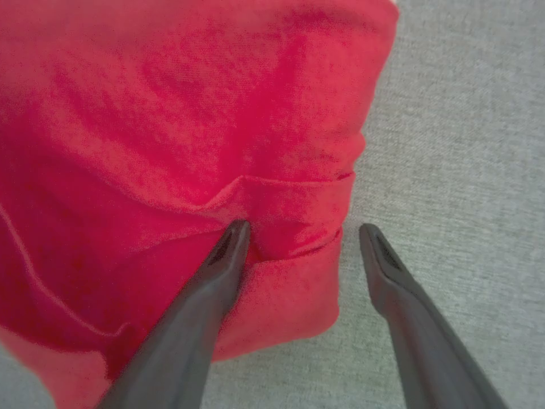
what is distance of the spot at pixel (x=223, y=172) to the camera
(Unit: centimeters)

11 cm

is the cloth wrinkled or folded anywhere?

yes, it is

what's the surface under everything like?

it's a plain grayish surface with a woven, fabric-like look.

How far is the spot at pixel (x=532, y=185) from where the picture was taken (centimeters)?

10 cm

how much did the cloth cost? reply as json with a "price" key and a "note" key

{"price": null, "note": "can't tell the price from the photo"}

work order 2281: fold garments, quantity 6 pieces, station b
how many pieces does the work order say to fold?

6 pieces

How far is the red fabric @ (x=127, y=142) from where the picture was taken (centimeters)?

11 cm

